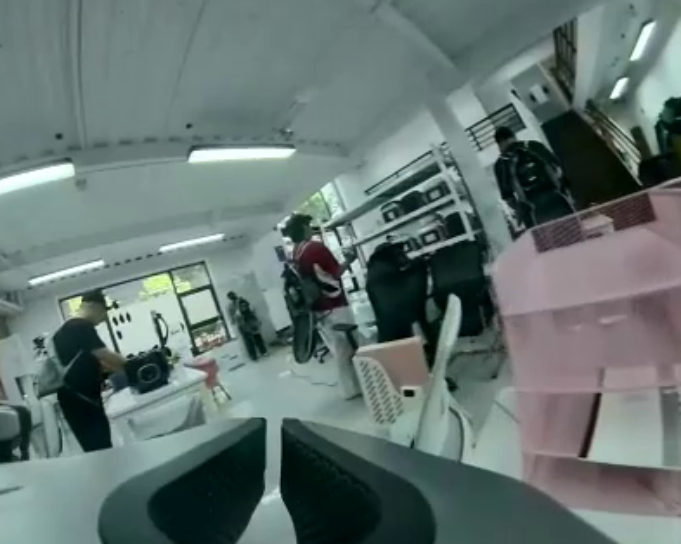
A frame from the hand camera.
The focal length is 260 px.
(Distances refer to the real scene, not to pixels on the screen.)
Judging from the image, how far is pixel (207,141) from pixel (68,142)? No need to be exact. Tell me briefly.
Best guess: 1.4 metres.

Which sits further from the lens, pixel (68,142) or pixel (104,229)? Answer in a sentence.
It would be pixel (104,229).

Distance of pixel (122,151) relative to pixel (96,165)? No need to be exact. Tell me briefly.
Around 0.3 metres.

